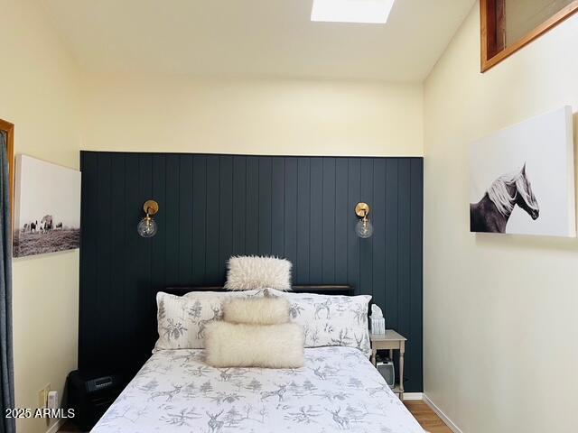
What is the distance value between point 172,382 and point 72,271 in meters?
1.42

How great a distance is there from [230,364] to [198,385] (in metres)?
0.28

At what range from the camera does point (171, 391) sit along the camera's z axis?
86.3 inches

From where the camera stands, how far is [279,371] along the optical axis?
248cm

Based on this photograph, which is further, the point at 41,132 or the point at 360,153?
the point at 360,153

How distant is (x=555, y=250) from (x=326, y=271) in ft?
5.83

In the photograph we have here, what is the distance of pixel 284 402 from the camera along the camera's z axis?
6.80ft

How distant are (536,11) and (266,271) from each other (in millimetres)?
2290

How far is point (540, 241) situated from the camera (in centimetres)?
209

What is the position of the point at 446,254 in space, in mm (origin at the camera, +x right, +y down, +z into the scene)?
(1133, 276, 3109)

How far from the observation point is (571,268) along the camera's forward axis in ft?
6.18

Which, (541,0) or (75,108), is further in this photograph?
(75,108)

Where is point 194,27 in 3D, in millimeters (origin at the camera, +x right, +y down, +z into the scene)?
(-632, -1267, 2896)

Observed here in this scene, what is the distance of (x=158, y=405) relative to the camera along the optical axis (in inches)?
80.4

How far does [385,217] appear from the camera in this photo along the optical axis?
3.52 metres

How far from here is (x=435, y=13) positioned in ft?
9.14

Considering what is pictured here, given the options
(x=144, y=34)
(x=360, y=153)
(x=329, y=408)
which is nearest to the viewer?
(x=329, y=408)

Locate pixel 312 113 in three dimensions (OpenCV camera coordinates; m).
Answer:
(0.19, -0.83, 3.48)

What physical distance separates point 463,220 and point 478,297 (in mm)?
510

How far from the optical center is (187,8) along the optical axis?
2719mm

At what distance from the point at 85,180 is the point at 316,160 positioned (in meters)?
1.81

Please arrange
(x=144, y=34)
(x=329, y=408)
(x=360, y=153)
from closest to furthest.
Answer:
(x=329, y=408) < (x=144, y=34) < (x=360, y=153)

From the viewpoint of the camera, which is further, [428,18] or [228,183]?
[228,183]
